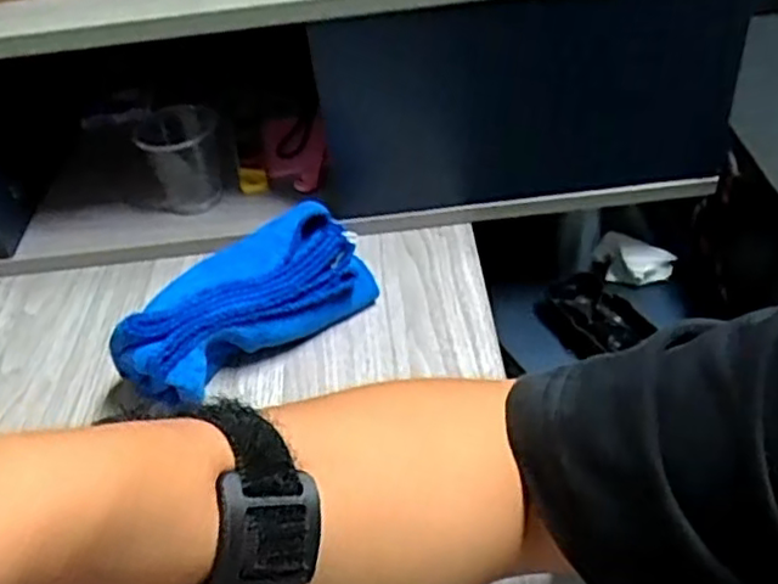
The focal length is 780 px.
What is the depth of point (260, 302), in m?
0.506
